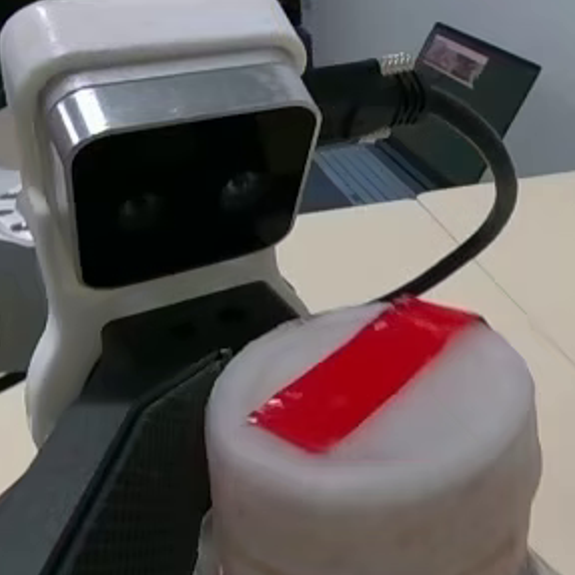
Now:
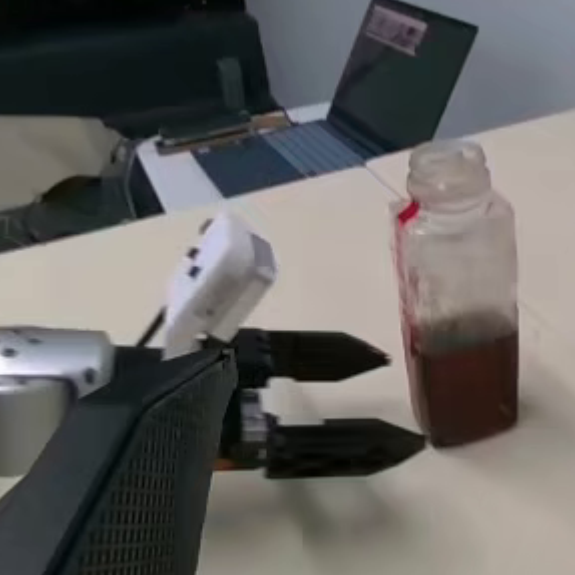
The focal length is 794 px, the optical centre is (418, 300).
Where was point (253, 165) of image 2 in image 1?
hidden
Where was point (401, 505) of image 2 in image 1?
hidden
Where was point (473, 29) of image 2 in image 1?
[536, 68]
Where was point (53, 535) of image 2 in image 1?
on the gripper
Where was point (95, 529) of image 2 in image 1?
on the gripper
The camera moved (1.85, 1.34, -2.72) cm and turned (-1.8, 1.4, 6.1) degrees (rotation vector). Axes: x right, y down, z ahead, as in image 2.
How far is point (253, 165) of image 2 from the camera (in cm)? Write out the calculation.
Same point in image 1: hidden, so can't triangulate
Depth by eye ≈ 111.8 cm
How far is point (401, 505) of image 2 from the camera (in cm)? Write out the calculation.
Same point in image 1: hidden, so can't triangulate
Depth by eye ≈ 38.1 cm
